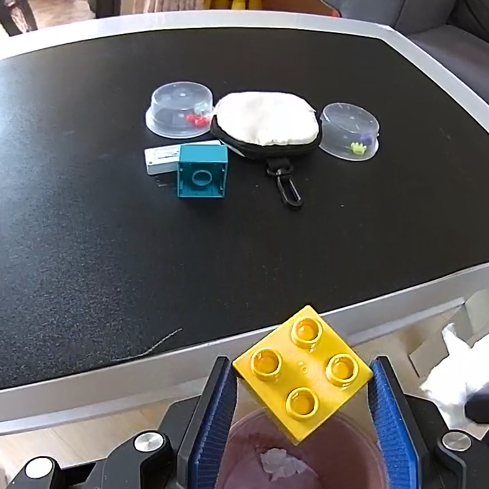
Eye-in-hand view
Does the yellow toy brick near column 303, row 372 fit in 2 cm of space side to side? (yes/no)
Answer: No
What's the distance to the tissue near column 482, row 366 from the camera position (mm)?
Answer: 157 mm
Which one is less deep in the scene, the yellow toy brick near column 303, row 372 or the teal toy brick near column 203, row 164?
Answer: The yellow toy brick
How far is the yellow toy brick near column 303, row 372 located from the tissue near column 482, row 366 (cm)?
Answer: 9.5 cm
